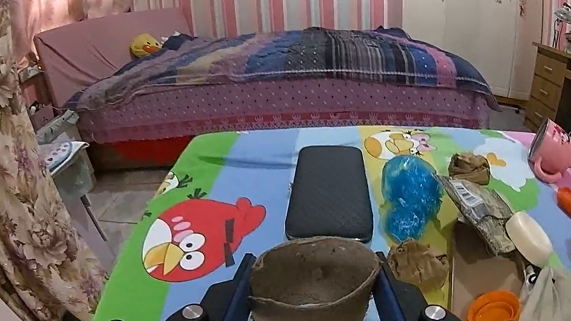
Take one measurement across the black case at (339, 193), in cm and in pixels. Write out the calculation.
Actual span ≈ 8.1 cm
Endpoints: (291, 190), (369, 195)
Span in pixels = √((369 - 291)² + (195 - 190)²) = 78 px
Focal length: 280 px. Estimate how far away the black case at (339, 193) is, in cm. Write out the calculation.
Distance = focal length × actual span / span in pixels = 280 × 8.1 / 78 = 29.1 cm
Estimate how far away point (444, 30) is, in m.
1.938
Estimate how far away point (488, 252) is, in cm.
21.8
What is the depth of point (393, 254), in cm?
18.6
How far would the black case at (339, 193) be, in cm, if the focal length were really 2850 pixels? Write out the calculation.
Distance = focal length × actual span / span in pixels = 2850 × 8.1 / 78 = 296.0 cm
